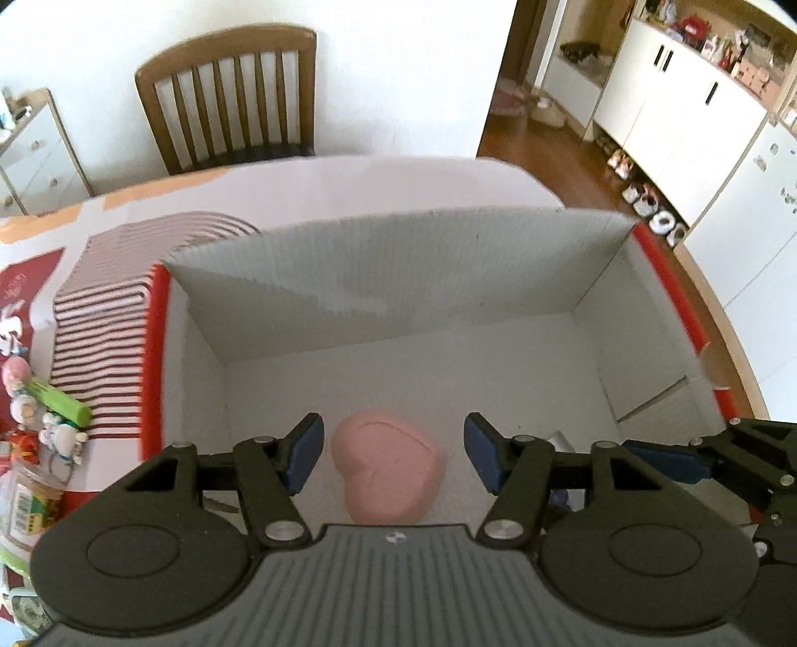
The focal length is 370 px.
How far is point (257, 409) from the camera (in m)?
0.224
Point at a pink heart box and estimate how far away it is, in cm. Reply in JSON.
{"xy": [389, 473], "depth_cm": 19.5}
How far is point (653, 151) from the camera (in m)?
1.489
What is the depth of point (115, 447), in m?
0.195
